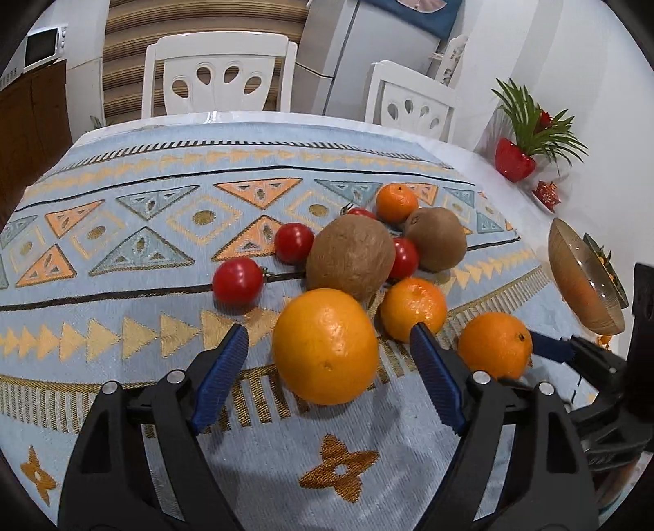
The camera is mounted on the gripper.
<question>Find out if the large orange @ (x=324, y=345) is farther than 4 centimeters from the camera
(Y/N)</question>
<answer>Y</answer>
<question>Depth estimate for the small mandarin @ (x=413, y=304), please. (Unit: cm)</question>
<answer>14.3</answer>
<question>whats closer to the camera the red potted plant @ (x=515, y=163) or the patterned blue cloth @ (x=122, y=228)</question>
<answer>patterned blue cloth</answer>
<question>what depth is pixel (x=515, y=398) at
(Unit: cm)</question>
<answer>6.0</answer>
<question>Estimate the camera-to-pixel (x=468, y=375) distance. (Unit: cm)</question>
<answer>7.3</answer>
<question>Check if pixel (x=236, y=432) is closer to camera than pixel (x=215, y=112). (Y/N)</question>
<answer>Y</answer>
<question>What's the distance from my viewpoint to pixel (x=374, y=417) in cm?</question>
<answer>12.1</answer>
